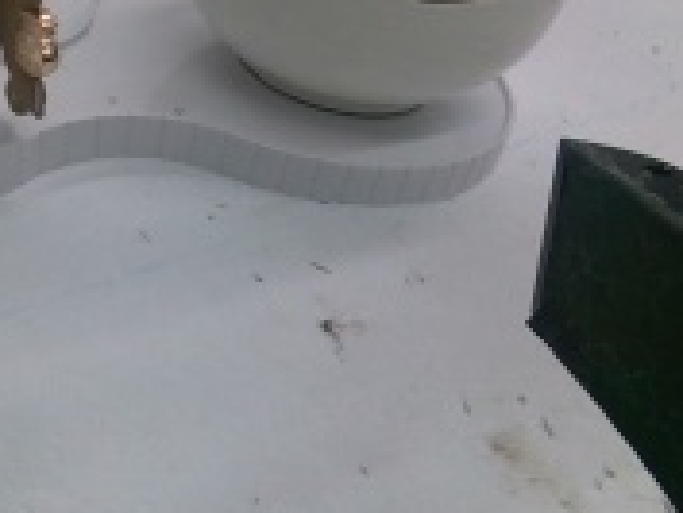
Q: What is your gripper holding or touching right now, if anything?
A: Nothing that can be clearly seen.
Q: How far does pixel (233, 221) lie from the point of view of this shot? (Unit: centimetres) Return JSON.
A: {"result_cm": 24.9}
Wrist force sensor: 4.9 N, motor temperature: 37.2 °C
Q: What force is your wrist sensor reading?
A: My wrist force sensor is reading 4.9 N.
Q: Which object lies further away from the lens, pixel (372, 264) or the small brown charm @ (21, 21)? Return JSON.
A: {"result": "pixel (372, 264)"}
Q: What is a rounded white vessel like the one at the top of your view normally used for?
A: A vessel like that is normally used for holding food or other items.
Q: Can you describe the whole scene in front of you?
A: A rounded white vessel sits on a pale, curvy-edged base on a white surface scattered with dark specks and smudges. A dark green, almost black object comes in from the right side. Part of a shiny gold or brown item is visible in the upper left corner.
